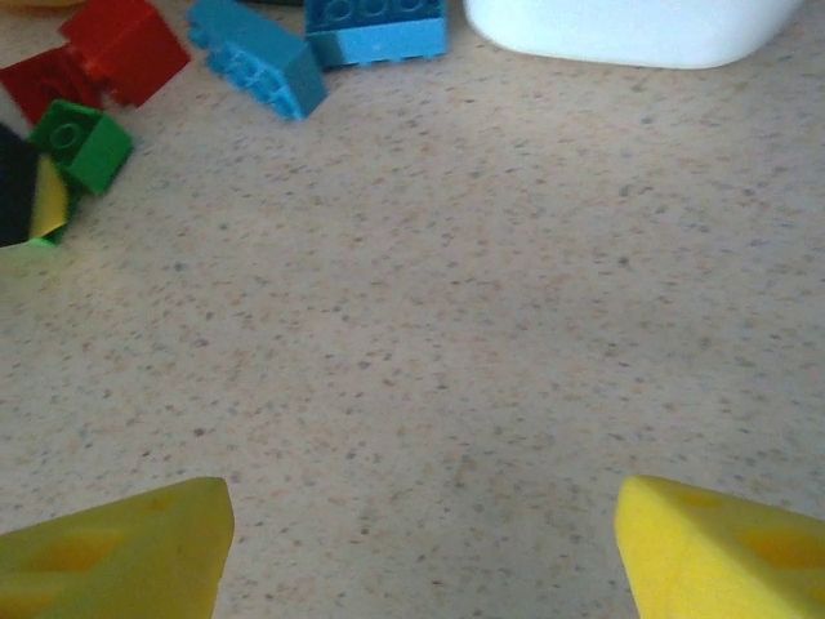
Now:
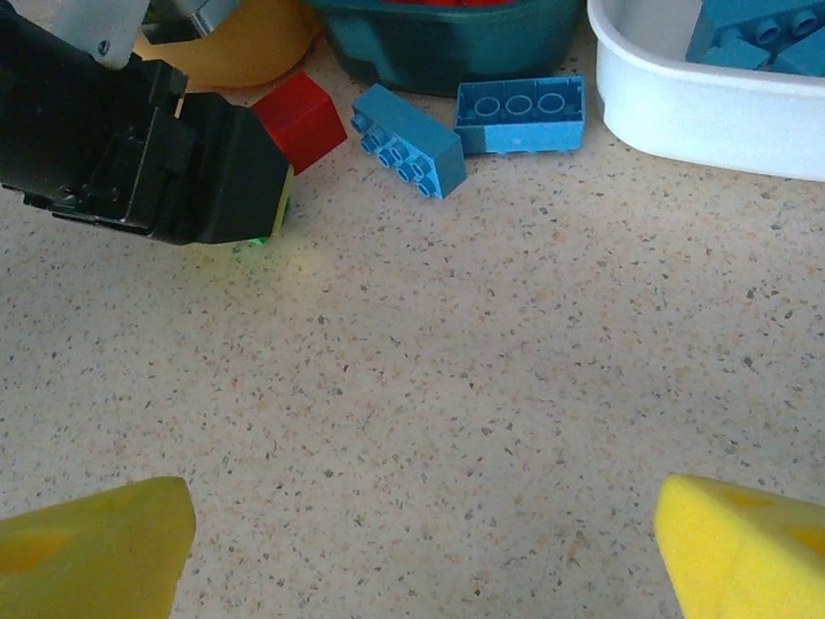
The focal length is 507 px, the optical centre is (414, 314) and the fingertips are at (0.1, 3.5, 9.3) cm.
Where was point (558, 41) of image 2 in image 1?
out of view
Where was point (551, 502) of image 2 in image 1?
[434, 429]
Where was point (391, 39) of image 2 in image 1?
out of view
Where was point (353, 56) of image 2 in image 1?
out of view
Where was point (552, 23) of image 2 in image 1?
out of view
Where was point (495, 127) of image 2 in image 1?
[350, 31]
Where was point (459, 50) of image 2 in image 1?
out of view
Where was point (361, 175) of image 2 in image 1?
[211, 102]
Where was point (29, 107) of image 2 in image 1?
out of view
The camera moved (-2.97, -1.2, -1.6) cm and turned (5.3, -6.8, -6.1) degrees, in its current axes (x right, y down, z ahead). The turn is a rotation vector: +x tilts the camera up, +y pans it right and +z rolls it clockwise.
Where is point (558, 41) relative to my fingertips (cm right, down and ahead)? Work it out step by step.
Same point in image 1: out of view, so can't triangulate
Depth by eye ≈ 25.1 cm
Right of the camera ≈ 7.2 cm
Down from the camera ≈ -13.7 cm
Offset = (right, down, depth) - fingertips = (7.2, -13.7, 25.1) - (0.1, 3.5, 9.3) = (7.1, -17.2, 15.8) cm
Between the fingers? no
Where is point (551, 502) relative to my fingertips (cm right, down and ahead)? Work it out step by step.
Same point in image 1: (434, 429)
Lens distortion: small
Corrected for the turn = (434, 429) rotated by (-5.3, 6.8, 6.1) degrees = (481, 486)
Parallax in x = 481 - 551 = -70 px
Pixels from centre = 481 - 414 = 67 px
Depth = (focal length · move right - pixels from centre · move ahead) / parallax = (507 · (-2.97) - 67 · (-1.6)) / (-70) = (-1505.79 - (-107.2)) / (-70) = -1398.59 / (-70) = 20.0 cm
Right of the camera = (x - centre x) · depth / focal length = (551 - 414) · 20.0 / 507 = 5.4 cm
Down from the camera = (y - centre y) · depth / focal length = (502 - 314) · 20.0 / 507 = 7.4 cm
Offset = (right, down, depth) - fingertips = (5.4, 7.4, 20.0) - (0.1, 3.5, 9.3) = (5.3, 3.9, 10.7) cm
Between the fingers? no
